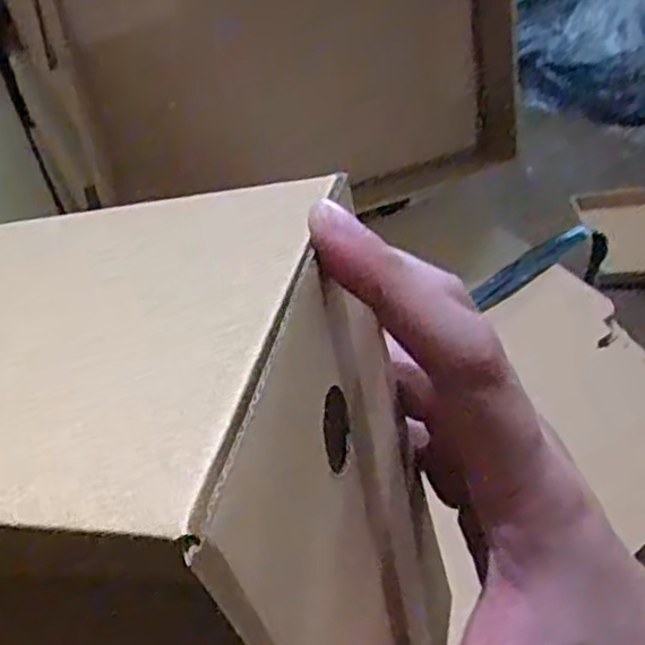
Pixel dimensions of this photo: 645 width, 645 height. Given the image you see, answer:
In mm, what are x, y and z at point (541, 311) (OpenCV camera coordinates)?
(168, -7, 590)

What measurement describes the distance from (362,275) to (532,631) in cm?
10.4

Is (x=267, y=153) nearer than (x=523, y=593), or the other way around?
(x=523, y=593)

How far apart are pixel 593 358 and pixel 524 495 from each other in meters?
0.39

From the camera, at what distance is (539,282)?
0.59 meters

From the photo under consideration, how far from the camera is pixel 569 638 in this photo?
0.19 meters

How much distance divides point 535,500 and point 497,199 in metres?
0.49

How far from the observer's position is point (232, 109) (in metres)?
0.59

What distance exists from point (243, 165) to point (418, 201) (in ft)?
0.51

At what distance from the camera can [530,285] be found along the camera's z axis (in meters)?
0.59

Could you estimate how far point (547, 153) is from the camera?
1650 millimetres

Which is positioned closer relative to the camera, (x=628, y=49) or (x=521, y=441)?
(x=521, y=441)

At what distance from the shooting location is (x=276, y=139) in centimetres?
60.0

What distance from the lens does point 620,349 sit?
550mm

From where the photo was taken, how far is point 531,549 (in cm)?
19.5

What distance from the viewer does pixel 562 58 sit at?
1630 millimetres

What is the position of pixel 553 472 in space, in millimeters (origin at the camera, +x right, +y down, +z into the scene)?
(60, 39, 194)

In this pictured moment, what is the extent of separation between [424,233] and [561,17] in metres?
1.16

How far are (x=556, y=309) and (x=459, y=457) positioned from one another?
413 millimetres

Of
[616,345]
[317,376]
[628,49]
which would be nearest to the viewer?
[317,376]

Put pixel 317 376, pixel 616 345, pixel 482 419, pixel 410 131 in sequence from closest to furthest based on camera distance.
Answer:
pixel 317 376, pixel 482 419, pixel 616 345, pixel 410 131

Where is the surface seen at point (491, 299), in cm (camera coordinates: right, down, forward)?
(13.4, -1.7, 60.5)

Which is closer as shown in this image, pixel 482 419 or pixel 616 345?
pixel 482 419
